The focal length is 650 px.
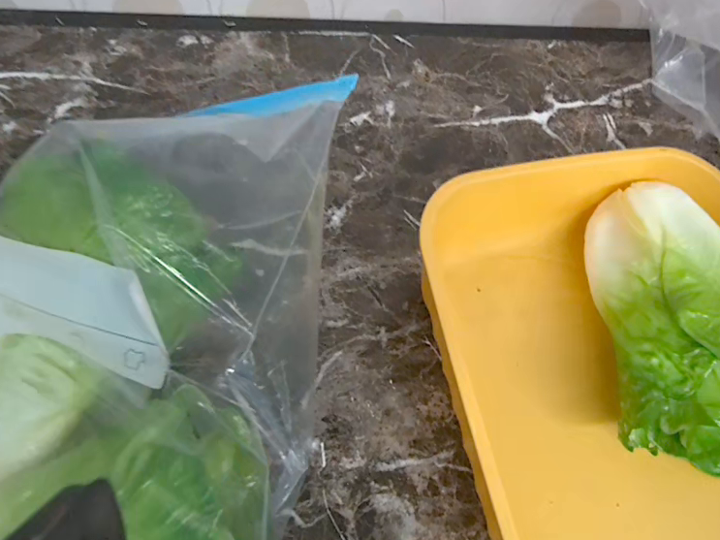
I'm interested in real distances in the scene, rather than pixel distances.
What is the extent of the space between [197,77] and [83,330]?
26.3cm

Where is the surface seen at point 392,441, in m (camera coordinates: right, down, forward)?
(0.023, 0.093, 0.416)

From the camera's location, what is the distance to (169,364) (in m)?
0.331

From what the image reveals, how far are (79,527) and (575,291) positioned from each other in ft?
1.377

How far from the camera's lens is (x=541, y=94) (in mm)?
564

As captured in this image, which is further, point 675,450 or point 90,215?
point 675,450

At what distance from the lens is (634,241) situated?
1.367 feet

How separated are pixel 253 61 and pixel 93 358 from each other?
29.6 centimetres

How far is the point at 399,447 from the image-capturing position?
1.366 feet

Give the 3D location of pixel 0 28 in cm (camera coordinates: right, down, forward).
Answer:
(-28.1, -18.2, 52.3)

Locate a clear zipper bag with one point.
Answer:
(111, 336)

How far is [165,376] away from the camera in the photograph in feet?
1.073

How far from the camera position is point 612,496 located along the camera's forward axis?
0.411 meters

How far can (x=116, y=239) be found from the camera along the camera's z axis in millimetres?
337

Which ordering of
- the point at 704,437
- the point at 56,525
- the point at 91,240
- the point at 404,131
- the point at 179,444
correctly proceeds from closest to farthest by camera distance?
the point at 56,525 → the point at 179,444 → the point at 91,240 → the point at 704,437 → the point at 404,131

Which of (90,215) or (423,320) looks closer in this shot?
(90,215)

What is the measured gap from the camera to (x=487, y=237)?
1.534 feet

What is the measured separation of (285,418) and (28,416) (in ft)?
0.391
